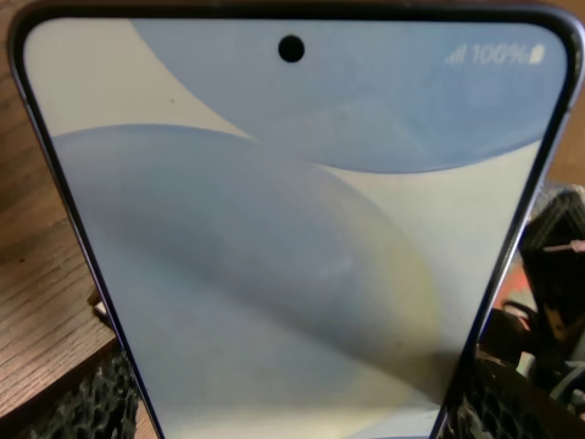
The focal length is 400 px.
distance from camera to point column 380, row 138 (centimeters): 5.8
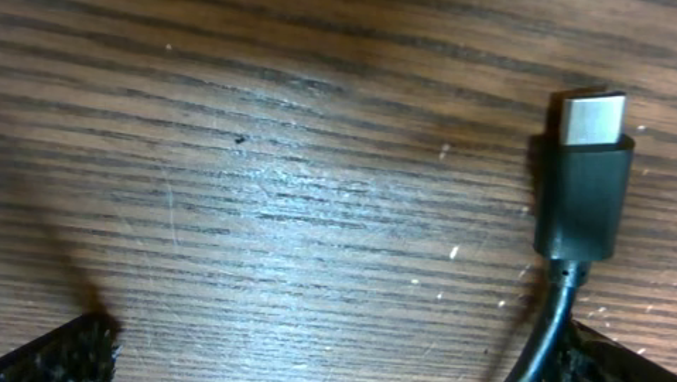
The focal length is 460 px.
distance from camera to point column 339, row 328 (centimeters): 9.9
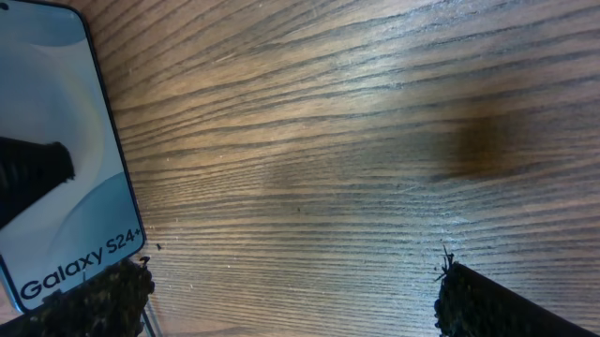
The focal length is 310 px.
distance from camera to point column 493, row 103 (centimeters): 11.2
